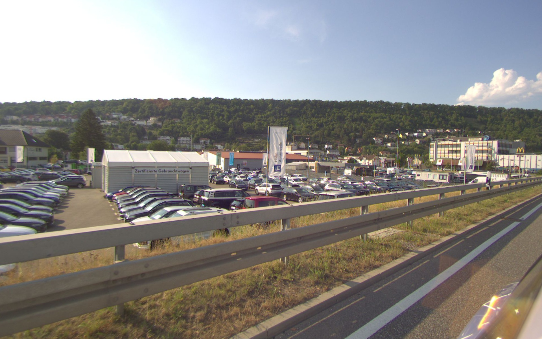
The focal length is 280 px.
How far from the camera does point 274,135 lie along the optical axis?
23361 millimetres

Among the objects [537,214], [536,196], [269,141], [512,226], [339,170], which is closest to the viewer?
[512,226]

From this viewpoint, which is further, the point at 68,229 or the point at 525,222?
the point at 68,229

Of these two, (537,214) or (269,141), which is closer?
(537,214)

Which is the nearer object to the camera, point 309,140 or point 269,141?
point 269,141

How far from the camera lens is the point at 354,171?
69915mm

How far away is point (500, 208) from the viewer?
30.7 ft

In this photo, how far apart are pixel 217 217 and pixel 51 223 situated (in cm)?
1093

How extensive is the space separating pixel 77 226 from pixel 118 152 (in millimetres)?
18838

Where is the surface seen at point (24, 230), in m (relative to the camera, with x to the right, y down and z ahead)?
(-10.83, 2.74, 12.51)

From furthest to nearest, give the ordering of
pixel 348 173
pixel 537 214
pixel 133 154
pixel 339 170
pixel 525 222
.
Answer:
pixel 339 170 → pixel 348 173 → pixel 133 154 → pixel 537 214 → pixel 525 222

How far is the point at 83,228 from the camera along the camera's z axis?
16.7 metres

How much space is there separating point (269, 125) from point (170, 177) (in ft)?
55.6

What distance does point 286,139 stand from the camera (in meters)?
23.2

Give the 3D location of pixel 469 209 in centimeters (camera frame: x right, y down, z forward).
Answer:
(613, 127, 848)

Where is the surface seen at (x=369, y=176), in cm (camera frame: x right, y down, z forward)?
(2201, 214, 6042)

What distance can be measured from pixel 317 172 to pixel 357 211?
73.1 m

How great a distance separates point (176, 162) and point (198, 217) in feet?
74.8

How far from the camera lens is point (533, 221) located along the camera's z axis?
775 centimetres

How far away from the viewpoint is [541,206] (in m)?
11.0

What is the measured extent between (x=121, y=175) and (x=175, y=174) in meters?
5.95

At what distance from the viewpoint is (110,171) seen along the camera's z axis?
30780 millimetres

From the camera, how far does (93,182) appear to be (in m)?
41.9
